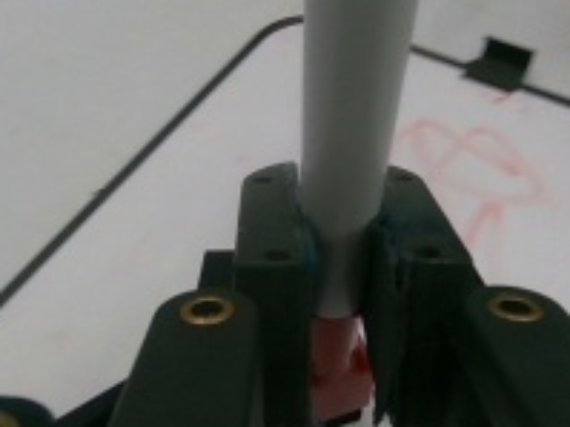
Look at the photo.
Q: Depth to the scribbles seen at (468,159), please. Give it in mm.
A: ~174 mm
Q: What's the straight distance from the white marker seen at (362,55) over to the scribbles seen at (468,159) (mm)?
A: ~109 mm
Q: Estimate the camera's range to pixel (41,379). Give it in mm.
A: ~136 mm
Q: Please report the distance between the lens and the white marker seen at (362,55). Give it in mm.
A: ~74 mm
